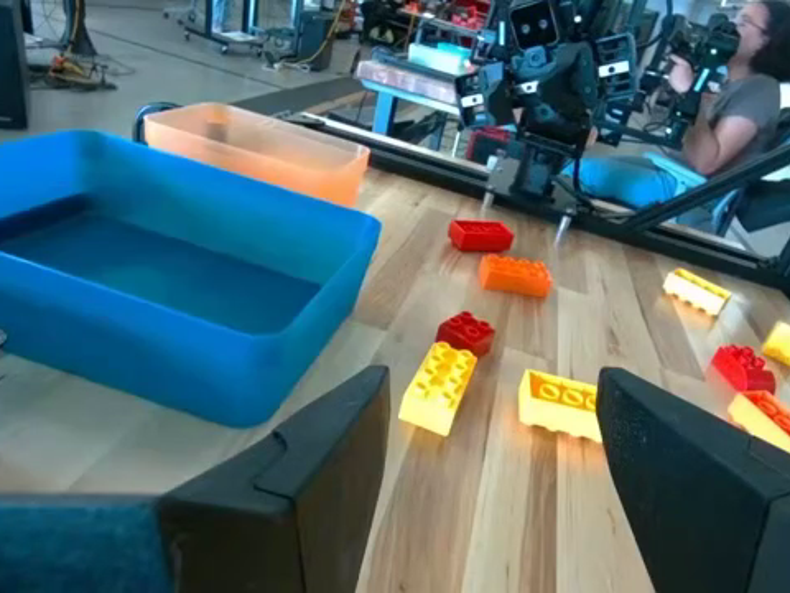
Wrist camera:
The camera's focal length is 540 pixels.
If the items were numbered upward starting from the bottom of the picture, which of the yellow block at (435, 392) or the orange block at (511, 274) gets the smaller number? the yellow block
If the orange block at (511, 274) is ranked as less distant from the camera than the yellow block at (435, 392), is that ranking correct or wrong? wrong
